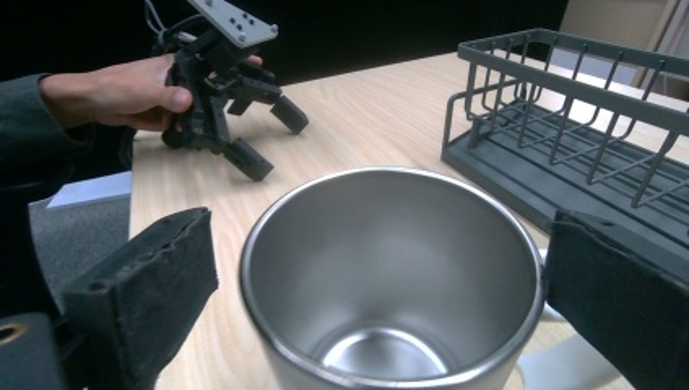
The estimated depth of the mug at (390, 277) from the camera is 6 in.
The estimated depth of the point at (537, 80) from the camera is 9 in.
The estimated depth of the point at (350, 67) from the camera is 44 in.
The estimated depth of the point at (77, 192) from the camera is 59 in.
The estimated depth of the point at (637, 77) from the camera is 55 in.
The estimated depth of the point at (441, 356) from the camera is 6 in.
